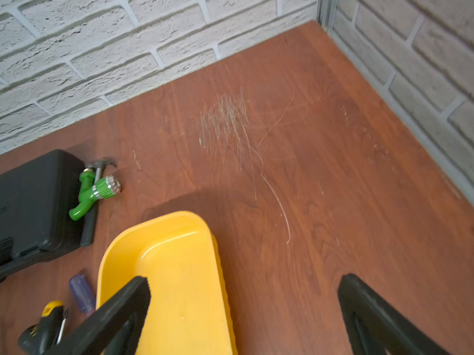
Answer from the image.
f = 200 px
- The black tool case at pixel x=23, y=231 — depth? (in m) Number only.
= 0.335
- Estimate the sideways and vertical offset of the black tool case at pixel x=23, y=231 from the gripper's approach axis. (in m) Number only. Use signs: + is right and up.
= -0.373, -0.144
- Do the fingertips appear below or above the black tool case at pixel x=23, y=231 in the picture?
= below
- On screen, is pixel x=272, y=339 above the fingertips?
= no
